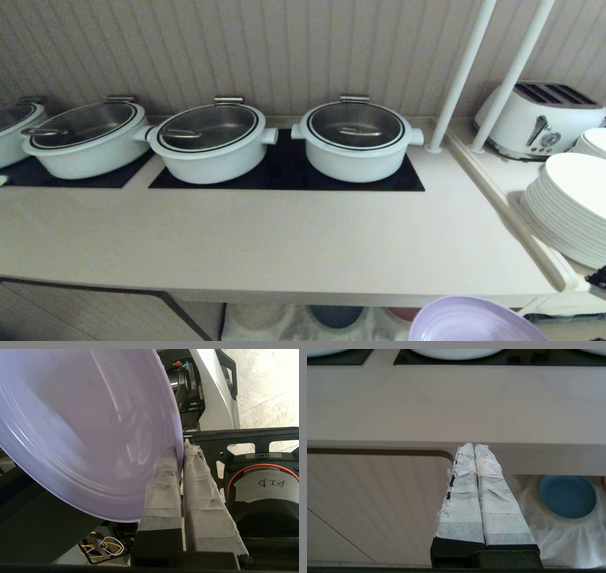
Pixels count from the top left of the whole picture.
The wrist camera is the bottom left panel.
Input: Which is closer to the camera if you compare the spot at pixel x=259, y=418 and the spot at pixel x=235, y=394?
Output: the spot at pixel x=235, y=394
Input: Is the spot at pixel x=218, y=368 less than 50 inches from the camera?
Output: yes
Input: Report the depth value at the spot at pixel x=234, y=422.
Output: 33.8 inches
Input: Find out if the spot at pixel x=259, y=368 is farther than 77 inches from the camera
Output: no
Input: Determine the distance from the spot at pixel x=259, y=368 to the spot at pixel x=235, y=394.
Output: 8.1 inches
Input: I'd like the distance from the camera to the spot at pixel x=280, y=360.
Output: 32.3 inches
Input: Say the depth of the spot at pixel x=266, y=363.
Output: 33.3 inches
